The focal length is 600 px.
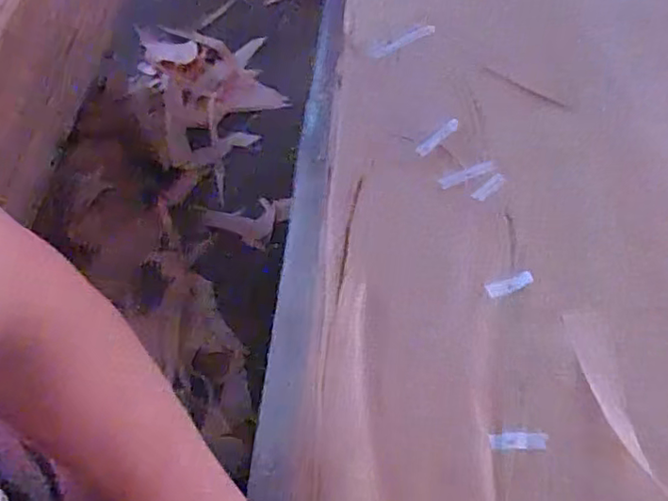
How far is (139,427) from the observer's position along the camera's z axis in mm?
360

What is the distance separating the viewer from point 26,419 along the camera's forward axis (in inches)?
12.94

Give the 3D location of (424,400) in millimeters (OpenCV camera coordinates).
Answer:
(81, 133, 525)

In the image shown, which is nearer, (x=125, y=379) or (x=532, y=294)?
(x=125, y=379)

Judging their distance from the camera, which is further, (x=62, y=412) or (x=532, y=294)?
(x=532, y=294)

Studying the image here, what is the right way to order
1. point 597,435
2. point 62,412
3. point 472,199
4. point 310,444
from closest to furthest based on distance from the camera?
1. point 62,412
2. point 597,435
3. point 310,444
4. point 472,199

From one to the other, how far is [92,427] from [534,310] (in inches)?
14.72

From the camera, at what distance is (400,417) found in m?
0.524

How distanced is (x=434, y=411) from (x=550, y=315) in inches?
5.34

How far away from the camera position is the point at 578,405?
49.1 centimetres

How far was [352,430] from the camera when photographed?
0.525 meters

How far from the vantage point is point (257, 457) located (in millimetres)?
519

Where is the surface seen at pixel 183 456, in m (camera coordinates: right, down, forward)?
(-0.093, 0.128, 0.376)

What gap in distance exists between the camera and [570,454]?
47.6 cm

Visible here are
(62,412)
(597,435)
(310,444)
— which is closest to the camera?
(62,412)

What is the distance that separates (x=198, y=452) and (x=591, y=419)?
1.030 feet

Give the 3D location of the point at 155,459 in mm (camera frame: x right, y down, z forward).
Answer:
(-105, 124, 361)

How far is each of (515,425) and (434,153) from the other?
30.1 centimetres

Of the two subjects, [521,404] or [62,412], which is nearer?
[62,412]

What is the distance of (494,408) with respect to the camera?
51.0cm

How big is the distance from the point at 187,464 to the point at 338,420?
0.595 ft

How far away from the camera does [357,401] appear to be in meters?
0.535

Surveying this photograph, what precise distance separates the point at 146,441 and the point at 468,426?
274mm
